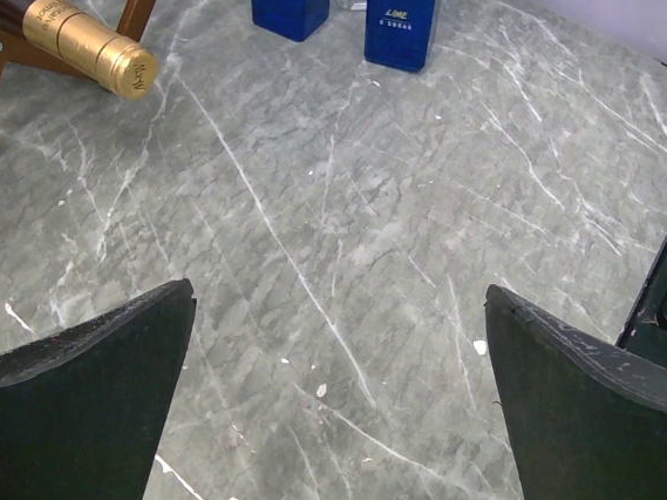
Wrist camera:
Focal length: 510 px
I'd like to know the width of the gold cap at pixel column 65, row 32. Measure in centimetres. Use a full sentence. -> The width across the gold cap at pixel column 65, row 32 works out to 2.6 cm.
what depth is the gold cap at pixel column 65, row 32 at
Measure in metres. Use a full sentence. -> The gold cap at pixel column 65, row 32 is at a depth of 0.254 m.
